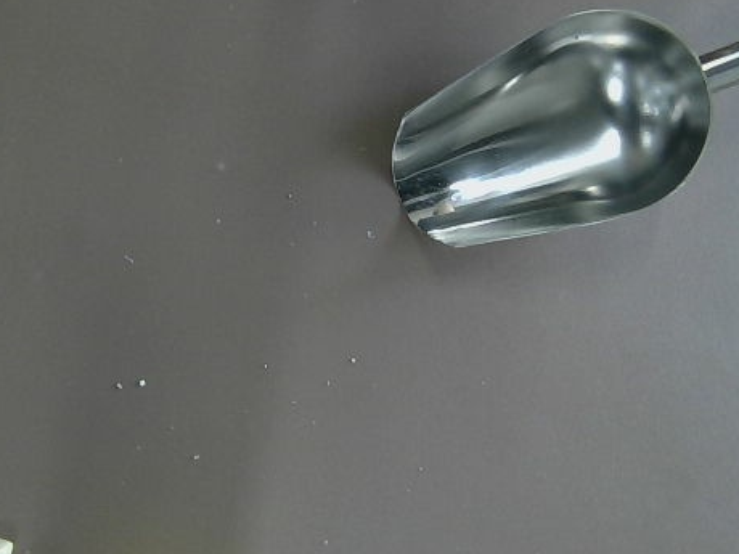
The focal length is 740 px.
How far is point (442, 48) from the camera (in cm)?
38.1
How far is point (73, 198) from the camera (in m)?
0.365
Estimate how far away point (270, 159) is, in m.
0.371
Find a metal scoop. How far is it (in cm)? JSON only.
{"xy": [556, 130], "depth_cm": 34.8}
